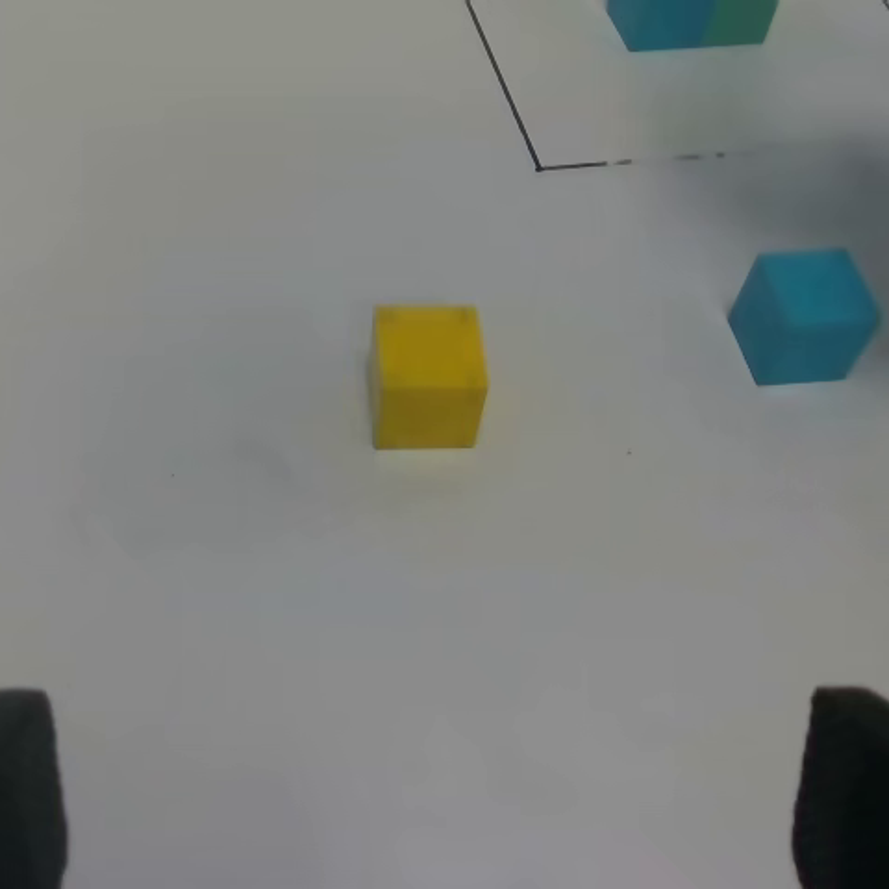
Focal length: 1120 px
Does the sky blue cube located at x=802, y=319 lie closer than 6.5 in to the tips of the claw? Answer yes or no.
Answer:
No.
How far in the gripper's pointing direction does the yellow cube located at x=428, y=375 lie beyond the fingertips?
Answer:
Approximately 28.8 cm.
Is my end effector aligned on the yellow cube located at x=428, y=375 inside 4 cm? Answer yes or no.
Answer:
No.
